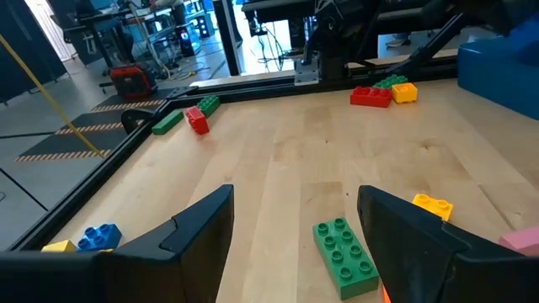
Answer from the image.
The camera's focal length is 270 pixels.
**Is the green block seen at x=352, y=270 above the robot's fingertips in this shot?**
no

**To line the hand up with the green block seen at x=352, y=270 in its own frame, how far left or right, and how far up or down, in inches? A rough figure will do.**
right by 2 in and down by 4 in

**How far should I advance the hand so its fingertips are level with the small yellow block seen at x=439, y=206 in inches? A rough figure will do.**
5 in

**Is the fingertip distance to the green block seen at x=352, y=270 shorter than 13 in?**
yes

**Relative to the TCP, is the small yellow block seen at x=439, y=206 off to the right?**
yes

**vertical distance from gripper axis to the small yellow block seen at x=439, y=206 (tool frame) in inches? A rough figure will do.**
down by 3 in

